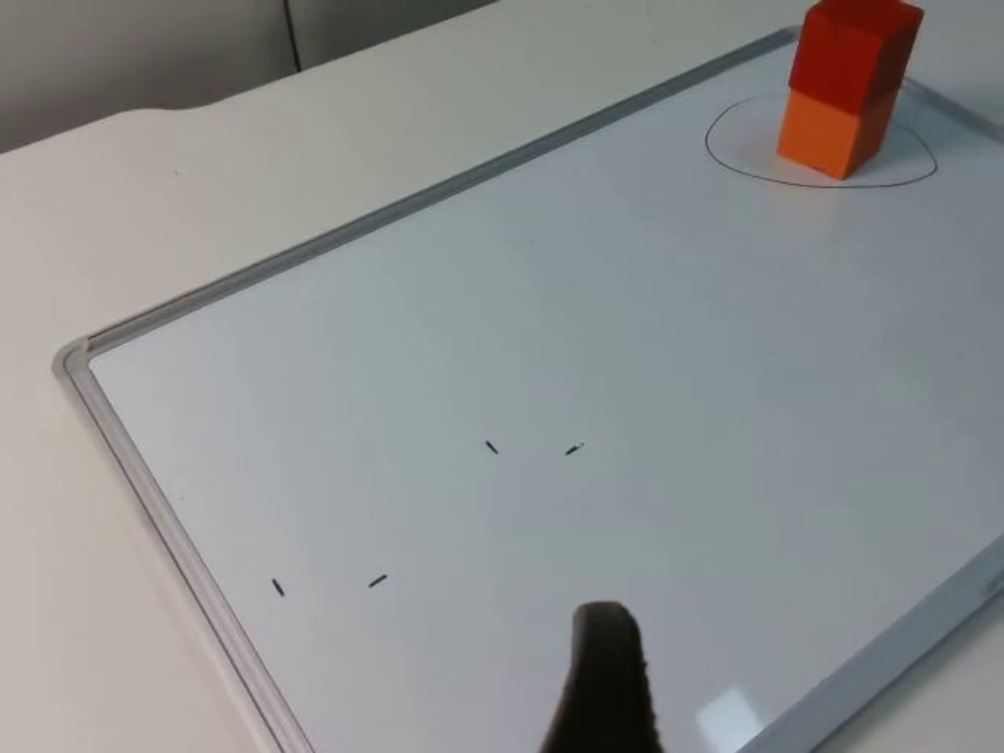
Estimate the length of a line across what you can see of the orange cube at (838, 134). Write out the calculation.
True size ≈ 6.4 cm
Edge pixels: (780, 134), (883, 134)
Size in pixels = 883 − 780 = 103 px
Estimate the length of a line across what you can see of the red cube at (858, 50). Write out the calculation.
True size ≈ 6.5 cm
Edge pixels: (802, 32), (905, 66)
Size in pixels = √((905 − 802)² + (66 − 32)²) = 108 px
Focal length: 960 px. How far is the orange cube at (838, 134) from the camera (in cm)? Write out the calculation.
Depth = focal length × true size / size in pixels = 960 × 6.4 / 103 = 59.7 cm
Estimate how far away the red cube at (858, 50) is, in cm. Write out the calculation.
Depth = focal length × true size / size in pixels = 960 × 6.5 / 108 = 57.8 cm
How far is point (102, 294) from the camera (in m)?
0.58
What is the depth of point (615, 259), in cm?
58.1
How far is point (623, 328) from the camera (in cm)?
54.1
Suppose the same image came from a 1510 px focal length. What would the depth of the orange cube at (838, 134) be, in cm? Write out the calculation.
Depth = focal length × true size / size in pixels = 1510 × 6.4 / 103 = 93.8 cm
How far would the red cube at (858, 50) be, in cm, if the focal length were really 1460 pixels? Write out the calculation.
Depth = focal length × true size / size in pixels = 1460 × 6.5 / 108 = 87.9 cm
